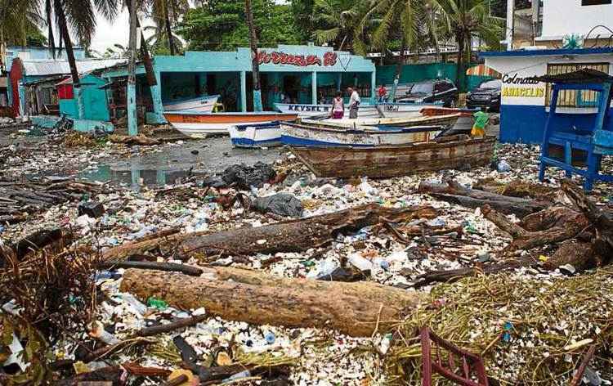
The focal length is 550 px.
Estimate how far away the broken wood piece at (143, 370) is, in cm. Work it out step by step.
Endpoints: (121, 364), (170, 373)
Physical span ≈ 31.5 cm
Span in pixels = √((170 − 121)² + (373 − 364)²) = 50 px
Distance from the camera = focal length × physical span ÷ span in pixels = 550 × 31.5 ÷ 50 = 346.5 cm
